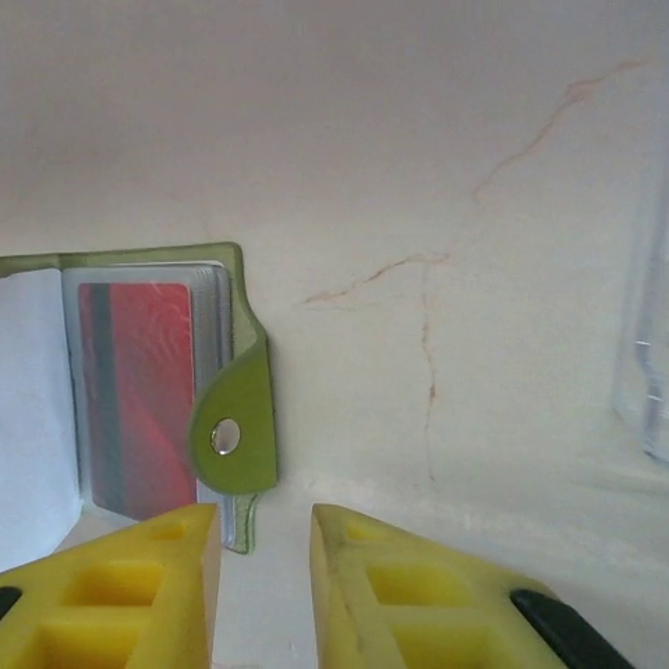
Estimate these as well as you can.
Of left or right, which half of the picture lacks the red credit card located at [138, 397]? right
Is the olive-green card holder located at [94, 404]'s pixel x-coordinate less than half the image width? yes
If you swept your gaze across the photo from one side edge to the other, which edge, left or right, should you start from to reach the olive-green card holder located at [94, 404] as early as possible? left
